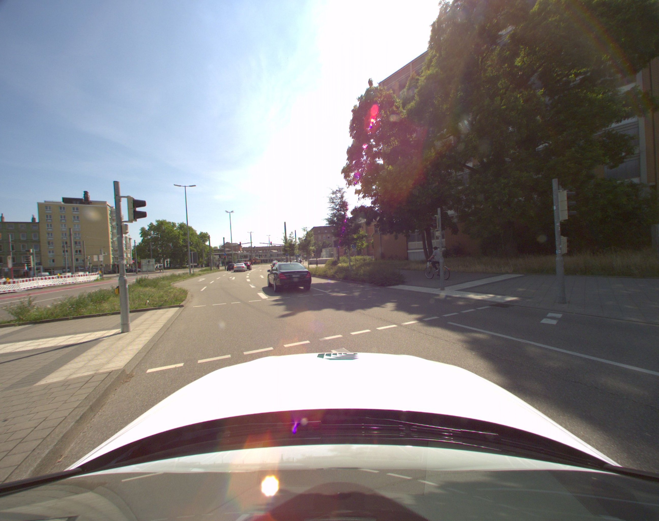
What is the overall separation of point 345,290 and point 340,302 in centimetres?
345

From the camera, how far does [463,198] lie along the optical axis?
16023mm

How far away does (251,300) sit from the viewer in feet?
33.2

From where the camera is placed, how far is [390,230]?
24.5 m

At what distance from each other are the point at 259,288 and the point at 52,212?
4114 inches

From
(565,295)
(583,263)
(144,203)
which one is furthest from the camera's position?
(583,263)

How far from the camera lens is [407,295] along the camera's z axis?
967 cm

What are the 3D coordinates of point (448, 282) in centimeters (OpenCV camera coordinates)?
(574, 117, 1240)

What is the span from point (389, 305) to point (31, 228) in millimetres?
114489

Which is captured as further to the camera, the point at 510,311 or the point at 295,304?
the point at 295,304

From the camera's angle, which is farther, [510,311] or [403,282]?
[403,282]

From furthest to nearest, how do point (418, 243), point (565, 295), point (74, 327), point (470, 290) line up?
point (418, 243), point (470, 290), point (565, 295), point (74, 327)

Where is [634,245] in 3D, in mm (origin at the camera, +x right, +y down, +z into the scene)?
(20646, -928, 16927)

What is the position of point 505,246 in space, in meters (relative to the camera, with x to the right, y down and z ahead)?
(13.46, -0.97, 19.32)

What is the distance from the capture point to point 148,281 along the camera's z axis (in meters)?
18.2

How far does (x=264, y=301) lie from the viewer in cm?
995

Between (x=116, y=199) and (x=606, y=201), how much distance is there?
67.7ft

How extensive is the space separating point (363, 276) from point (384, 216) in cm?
1278

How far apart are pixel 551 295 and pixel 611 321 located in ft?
9.55

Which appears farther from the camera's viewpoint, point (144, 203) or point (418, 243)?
point (418, 243)

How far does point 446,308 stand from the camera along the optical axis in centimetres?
701

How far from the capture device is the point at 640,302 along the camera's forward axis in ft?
20.8

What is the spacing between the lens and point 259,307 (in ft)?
28.0
